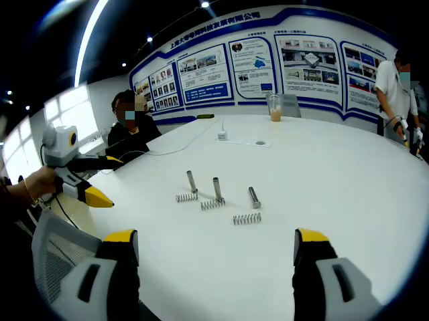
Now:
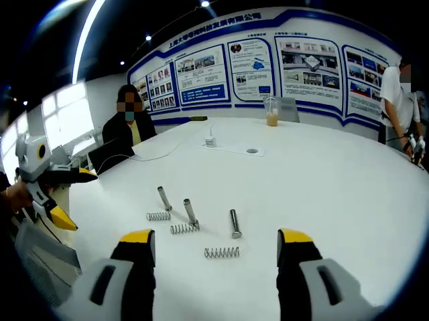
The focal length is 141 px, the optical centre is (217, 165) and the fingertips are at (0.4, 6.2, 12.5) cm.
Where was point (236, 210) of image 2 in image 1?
[253, 187]
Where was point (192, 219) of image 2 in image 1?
[219, 196]
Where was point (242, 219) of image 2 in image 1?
[259, 194]
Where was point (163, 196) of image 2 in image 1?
[191, 179]
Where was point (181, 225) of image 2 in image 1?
[210, 201]
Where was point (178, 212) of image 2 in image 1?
[203, 193]
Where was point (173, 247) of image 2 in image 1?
[203, 220]
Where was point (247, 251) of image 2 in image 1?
[266, 218]
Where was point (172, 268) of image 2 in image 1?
[205, 236]
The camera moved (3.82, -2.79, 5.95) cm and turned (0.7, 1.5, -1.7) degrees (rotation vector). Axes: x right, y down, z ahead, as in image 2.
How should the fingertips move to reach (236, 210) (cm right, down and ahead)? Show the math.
Match in image 1: (253, 187)
Lens distortion: too large to triangulate
Depth ≈ 26.4 cm
Right of the camera ≈ 3.7 cm
Down from the camera ≈ 8.9 cm
From the fingertips = (right, down, depth) - fingertips = (3.7, 8.9, 26.4) - (0.4, 6.2, 12.5) = (3.3, 2.7, 13.9) cm
Between the fingers? no
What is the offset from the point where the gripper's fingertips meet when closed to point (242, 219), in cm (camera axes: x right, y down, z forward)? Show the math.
Match in image 1: (259, 194)
Lens distortion: too large to triangulate
Depth ≈ 24.3 cm
Right of the camera ≈ 4.6 cm
Down from the camera ≈ 9.9 cm
From the fingertips = (right, down, depth) - fingertips = (4.6, 9.9, 24.3) - (0.4, 6.2, 12.5) = (4.2, 3.7, 11.8) cm
Between the fingers? no
